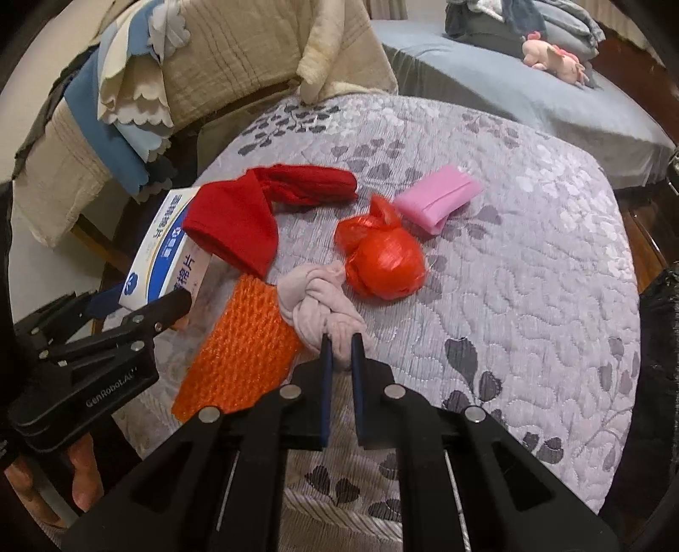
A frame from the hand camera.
How much farther than the knotted pink cloth at <323, 302> is the red plastic bag at <382, 259> from the camera? A rough figure will do.
~1 inch

distance camera the surface at <509, 420>
A rough figure will do.
~5 inches

Check the photo: how much farther is the surface at <479, 266> than the surface at <468, 410>? A rough figure will do.
~5 inches

Is the separation between the surface at <362, 236> and the camera under 13 inches?
Yes

depth of the surface at <489, 271>
A rough figure will do.
~7 inches

